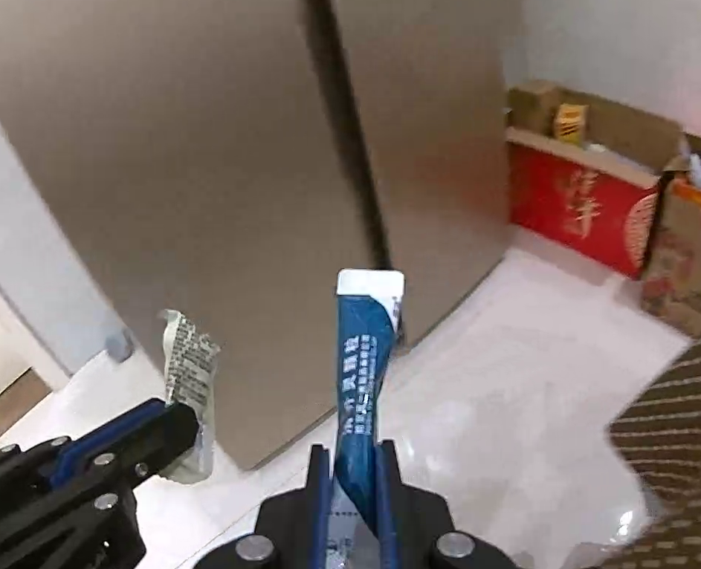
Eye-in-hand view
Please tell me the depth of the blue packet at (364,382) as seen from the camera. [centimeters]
12.8 cm.

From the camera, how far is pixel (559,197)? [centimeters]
113.2 cm.

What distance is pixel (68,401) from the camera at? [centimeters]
115.5 cm.

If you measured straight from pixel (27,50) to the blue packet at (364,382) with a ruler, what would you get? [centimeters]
50.5 cm.

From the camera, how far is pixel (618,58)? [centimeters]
95.2 cm.

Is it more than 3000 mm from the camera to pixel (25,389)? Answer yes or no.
No.

